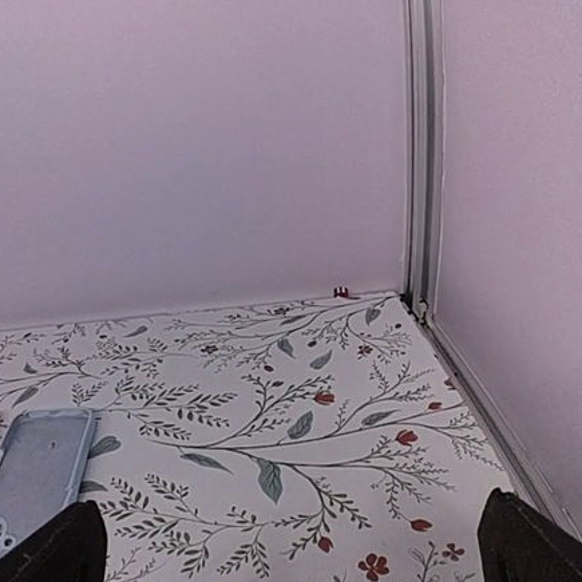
What's the distance from the claw tips to the light blue case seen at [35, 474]?
(A) 14.5 centimeters
(B) 27.1 centimeters
Answer: (B) 27.1 centimeters
